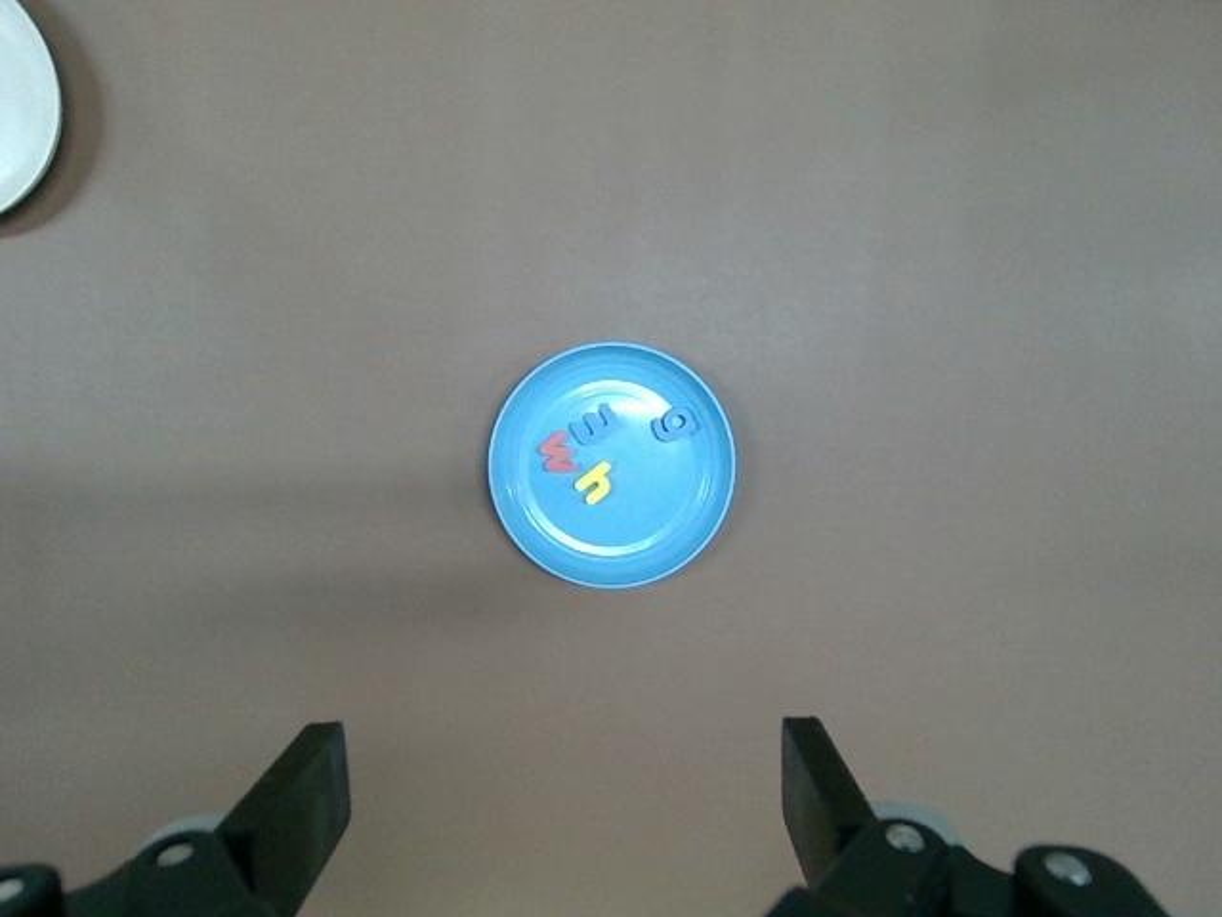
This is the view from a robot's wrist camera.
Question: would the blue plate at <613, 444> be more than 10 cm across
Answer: yes

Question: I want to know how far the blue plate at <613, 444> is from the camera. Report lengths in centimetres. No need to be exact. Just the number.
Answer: 61

